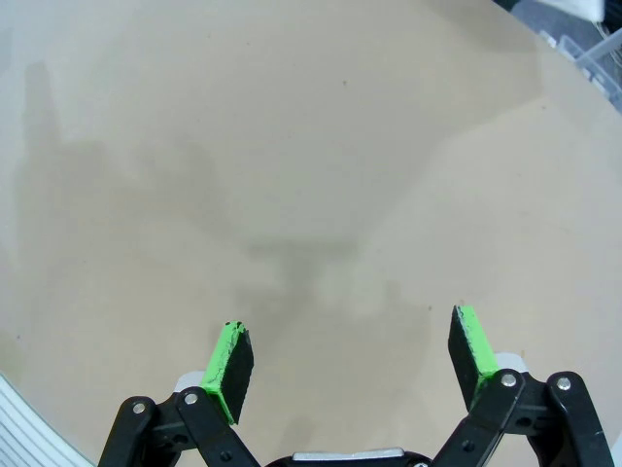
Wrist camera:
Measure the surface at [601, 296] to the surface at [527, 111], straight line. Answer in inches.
8.3 in.
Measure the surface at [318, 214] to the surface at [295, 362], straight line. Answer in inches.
4.3 in.
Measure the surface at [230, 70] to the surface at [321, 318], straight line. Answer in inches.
8.5 in.
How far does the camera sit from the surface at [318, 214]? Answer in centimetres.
26.1 cm.
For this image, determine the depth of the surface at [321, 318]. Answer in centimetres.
25.0 cm.
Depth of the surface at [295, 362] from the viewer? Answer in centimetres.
24.4 cm.
